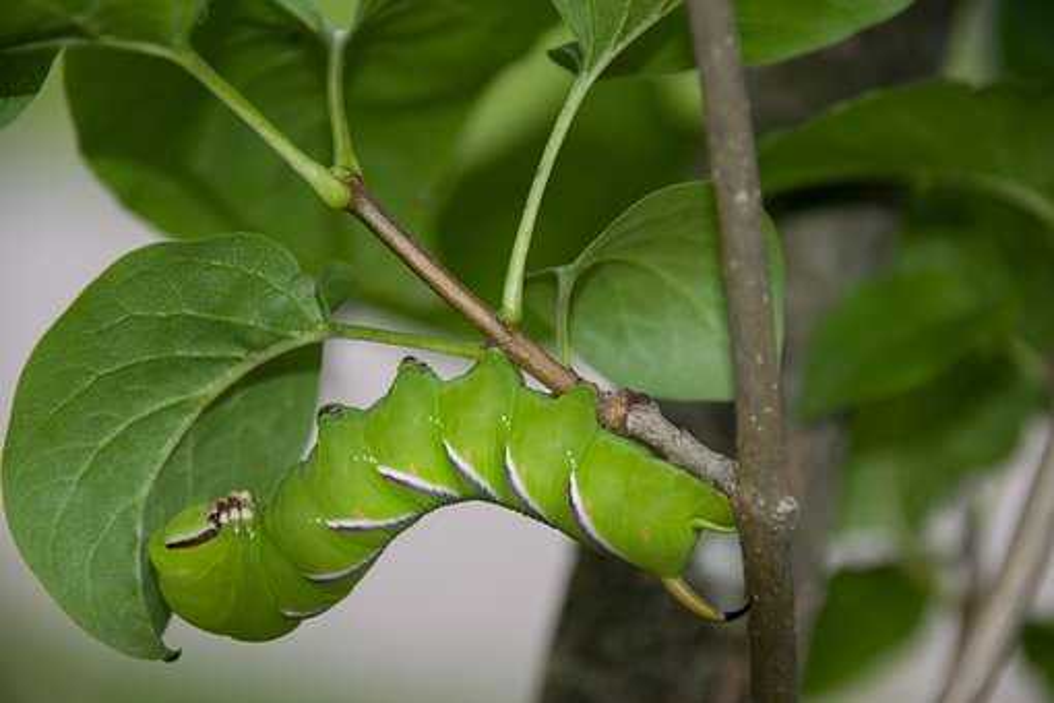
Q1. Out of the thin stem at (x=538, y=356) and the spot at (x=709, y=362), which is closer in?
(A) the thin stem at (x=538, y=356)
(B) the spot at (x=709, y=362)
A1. (A)

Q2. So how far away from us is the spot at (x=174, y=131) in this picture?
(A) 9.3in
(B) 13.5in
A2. (B)

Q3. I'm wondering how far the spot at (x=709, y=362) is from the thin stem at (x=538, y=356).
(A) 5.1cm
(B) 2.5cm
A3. (A)

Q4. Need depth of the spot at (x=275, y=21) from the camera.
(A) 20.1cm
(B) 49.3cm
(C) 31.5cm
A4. (C)

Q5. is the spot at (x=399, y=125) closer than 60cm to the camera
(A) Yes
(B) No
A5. (A)

